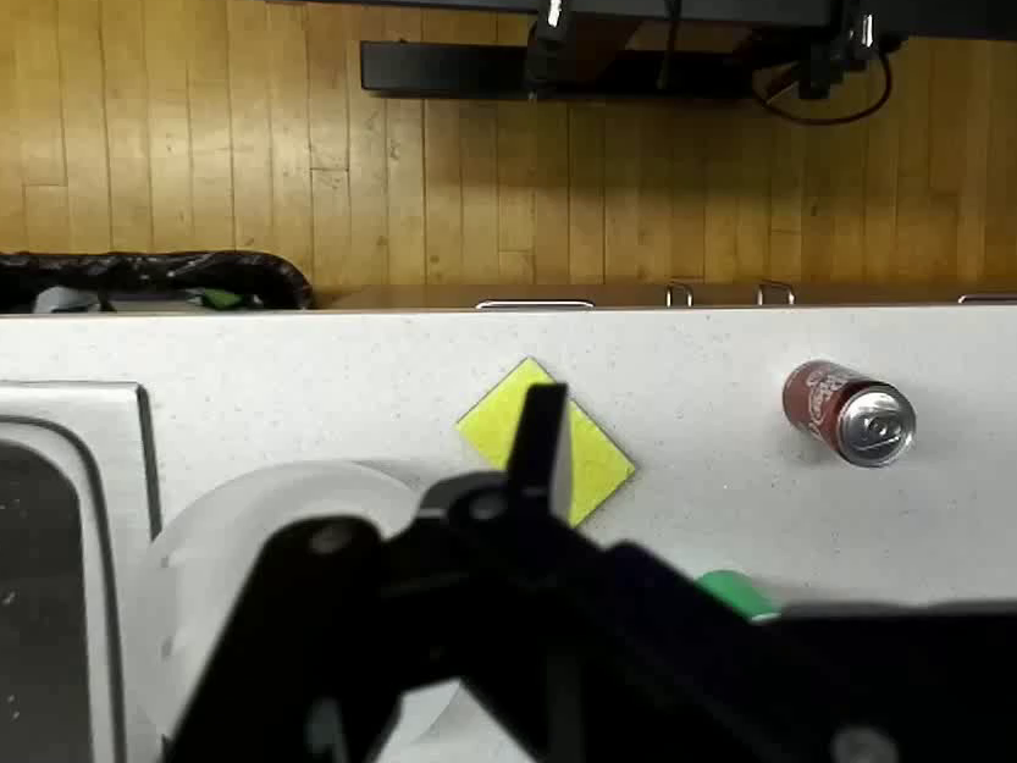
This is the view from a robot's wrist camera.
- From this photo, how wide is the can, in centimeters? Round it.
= 5
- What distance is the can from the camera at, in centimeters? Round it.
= 56
